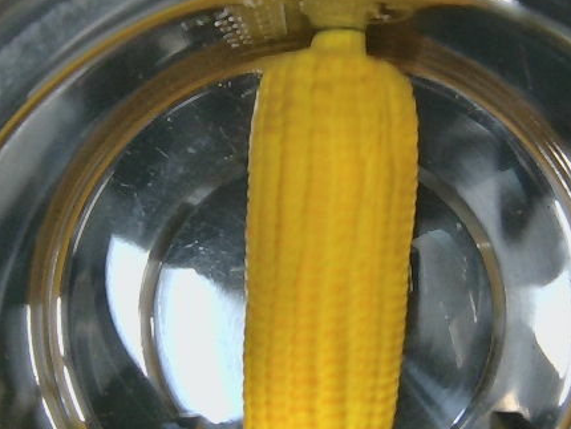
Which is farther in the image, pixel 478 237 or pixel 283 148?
pixel 478 237

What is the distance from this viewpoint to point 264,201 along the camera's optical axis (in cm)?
18.7

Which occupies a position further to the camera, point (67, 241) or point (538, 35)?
point (67, 241)

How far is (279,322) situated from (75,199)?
0.275ft

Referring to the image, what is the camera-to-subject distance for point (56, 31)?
0.522 ft

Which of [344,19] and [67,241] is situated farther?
[67,241]

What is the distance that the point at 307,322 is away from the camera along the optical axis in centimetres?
18.9

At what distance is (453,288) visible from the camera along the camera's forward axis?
0.24m

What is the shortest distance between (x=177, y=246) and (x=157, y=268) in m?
0.01

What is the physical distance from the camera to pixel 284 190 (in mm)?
184

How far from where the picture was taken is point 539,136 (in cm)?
20.2

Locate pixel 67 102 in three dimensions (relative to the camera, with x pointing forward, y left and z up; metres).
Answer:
(0.181, 0.064, 0.032)

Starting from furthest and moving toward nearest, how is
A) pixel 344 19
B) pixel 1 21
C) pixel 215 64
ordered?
pixel 215 64, pixel 344 19, pixel 1 21

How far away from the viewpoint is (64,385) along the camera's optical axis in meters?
0.22

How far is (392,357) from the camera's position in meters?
0.20

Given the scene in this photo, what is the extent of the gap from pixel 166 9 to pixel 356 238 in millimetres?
83

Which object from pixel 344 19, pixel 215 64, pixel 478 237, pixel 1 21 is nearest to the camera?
pixel 1 21

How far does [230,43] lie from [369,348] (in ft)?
0.35

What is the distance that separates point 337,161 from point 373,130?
0.57 inches

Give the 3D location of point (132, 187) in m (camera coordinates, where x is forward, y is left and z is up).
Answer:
(0.227, 0.056, 0.010)

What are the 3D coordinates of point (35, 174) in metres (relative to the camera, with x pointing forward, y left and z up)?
(0.191, 0.077, 0.012)

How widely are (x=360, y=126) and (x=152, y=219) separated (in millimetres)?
93

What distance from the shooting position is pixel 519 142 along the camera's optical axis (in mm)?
210
